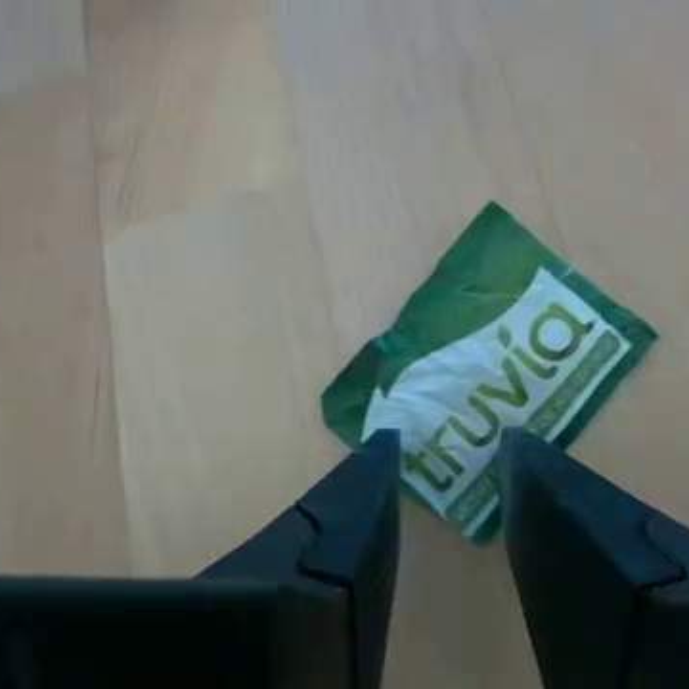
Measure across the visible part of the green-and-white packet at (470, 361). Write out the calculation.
Actual span ≈ 3.6 cm
Edges: (404, 306), (569, 444)
Span in pixels = √((569 - 404)² + (444 - 306)²) = 215 px
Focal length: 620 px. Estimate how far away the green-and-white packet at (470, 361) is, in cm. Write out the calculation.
Distance from the camera = focal length · actual span / span in pixels = 620 · 3.6 / 215 = 10.4 cm
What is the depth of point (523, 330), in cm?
10.4
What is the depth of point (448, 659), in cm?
9.4
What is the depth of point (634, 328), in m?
0.101
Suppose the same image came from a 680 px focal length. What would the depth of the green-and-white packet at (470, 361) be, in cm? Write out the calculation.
Distance from the camera = focal length · actual span / span in pixels = 680 · 3.6 / 215 = 11.4 cm
